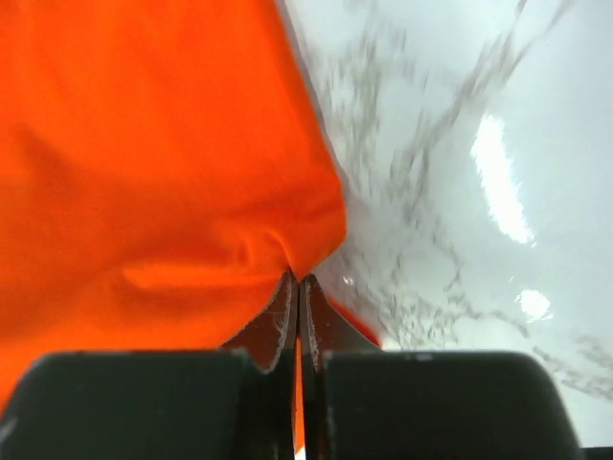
What's the depth to the cloth at 153,172? -> Roughly 17.1 centimetres
Judge whether the point at 495,69 lies more than 18 centimetres away from the camera. -> No
Distance of the cloth at 153,172 relative to the point at 323,244? -> Roughly 8.5 centimetres
How distant is the point at 107,223 from the point at 495,69? -> Roughly 18.1 centimetres
